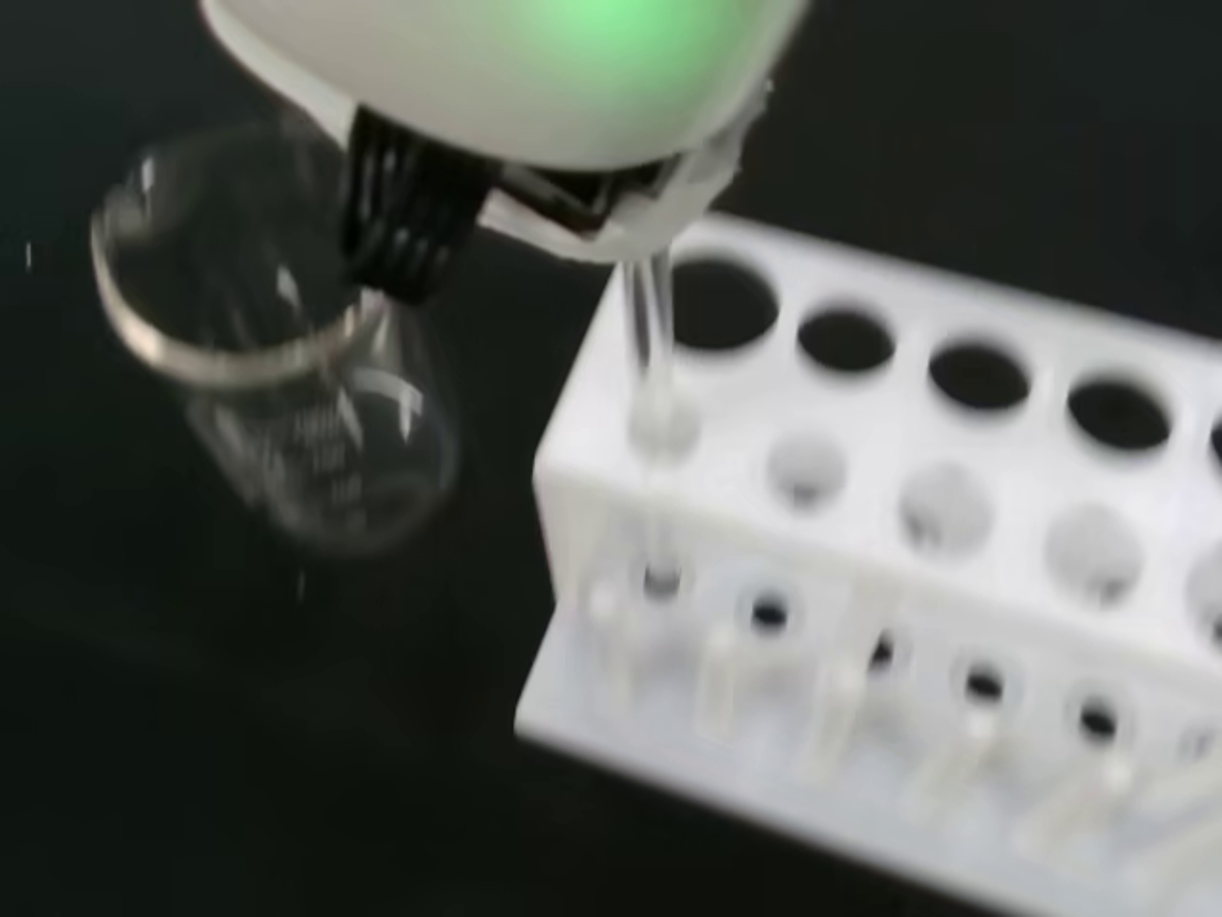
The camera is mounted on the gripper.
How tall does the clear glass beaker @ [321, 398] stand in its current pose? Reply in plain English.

As it sits, the clear glass beaker @ [321, 398] is 10 cm tall.

